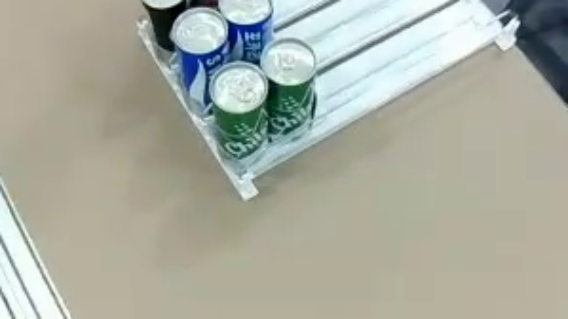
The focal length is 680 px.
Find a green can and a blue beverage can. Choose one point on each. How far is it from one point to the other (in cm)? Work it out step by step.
Green can: at (289, 59), depth ≈ 61.7 cm
Blue beverage can: at (200, 31), depth ≈ 62.5 cm
Offset in the image plane ≈ 8.8 cm
Depth offset = 62.5 - 61.7 = 0.8 cm
Distance = √(offset in the image plane² + depth offset²) = √(8.8² + 0.8²) = 8.8 cm
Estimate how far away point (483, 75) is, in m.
0.770
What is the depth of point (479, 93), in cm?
76.2
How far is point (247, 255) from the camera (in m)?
0.690
